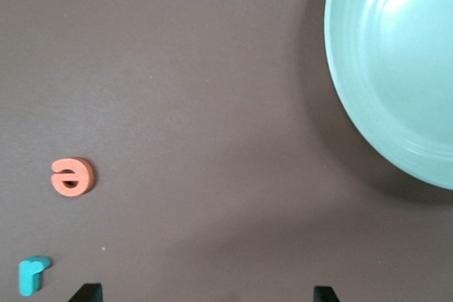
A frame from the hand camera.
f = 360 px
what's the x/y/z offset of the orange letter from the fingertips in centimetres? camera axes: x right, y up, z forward (-9.6, 4.9, 7.1)
